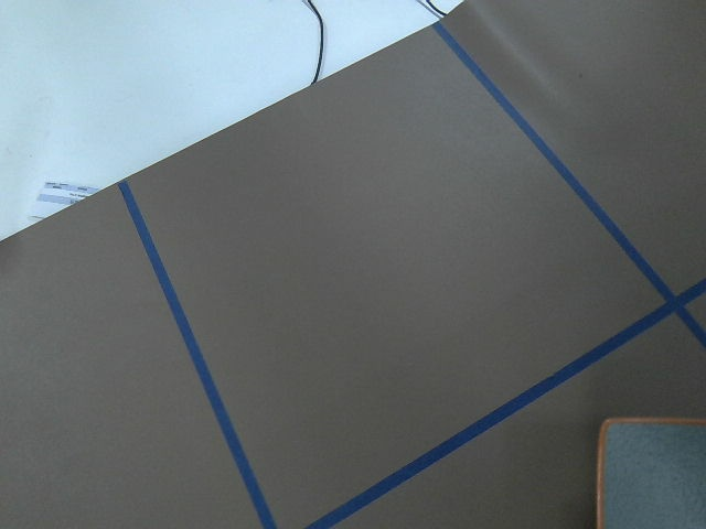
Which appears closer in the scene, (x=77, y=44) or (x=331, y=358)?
(x=331, y=358)

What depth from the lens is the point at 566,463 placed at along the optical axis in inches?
16.62

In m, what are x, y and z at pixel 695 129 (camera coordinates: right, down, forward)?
(0.354, -0.142, 0.526)

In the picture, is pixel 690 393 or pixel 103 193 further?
pixel 103 193

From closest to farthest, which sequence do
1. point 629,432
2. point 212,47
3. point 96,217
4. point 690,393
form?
point 629,432
point 690,393
point 96,217
point 212,47

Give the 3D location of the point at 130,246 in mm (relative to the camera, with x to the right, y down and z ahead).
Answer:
(-227, -21, 523)

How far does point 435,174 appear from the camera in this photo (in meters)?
0.529

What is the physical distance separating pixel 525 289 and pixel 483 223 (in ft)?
0.252

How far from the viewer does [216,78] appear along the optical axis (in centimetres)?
73.1

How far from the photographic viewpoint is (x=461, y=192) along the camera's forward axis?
51.9 cm

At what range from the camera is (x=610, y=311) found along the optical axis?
0.465 meters

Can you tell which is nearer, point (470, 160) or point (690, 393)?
point (690, 393)

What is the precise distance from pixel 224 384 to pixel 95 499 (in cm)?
14.2

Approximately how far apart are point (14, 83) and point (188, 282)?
513 millimetres

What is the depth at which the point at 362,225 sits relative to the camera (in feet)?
1.686

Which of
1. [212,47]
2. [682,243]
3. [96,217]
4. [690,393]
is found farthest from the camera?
[212,47]

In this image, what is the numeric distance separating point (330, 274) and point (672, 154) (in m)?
0.367

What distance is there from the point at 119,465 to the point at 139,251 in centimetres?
20.3

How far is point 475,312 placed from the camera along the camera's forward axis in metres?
0.474

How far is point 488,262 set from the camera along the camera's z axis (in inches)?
19.29

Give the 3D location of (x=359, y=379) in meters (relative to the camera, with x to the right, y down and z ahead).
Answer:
(0.005, 0.102, 0.459)

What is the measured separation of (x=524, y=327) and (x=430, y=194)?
0.160 meters

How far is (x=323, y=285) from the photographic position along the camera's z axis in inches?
19.43
